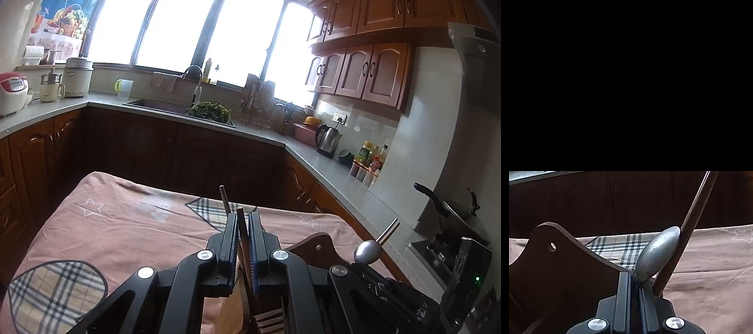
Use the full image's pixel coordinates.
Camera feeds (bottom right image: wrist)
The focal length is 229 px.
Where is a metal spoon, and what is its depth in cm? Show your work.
Position in the image: (656, 252)
Opposite edges: (647, 245), (666, 264)
Size in the image = sqrt((666 - 647)^2 + (264 - 245)^2) = 27 px
Physical size: about 1.3 cm
Depth = focal length * physical size / size in the image = 229 * 1.3 / 27 = 11.0 cm
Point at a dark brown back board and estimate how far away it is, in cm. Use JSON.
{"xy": [558, 262], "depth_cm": 14.6}
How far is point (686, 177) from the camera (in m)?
1.179
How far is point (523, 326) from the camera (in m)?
0.169
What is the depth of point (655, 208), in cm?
128.6
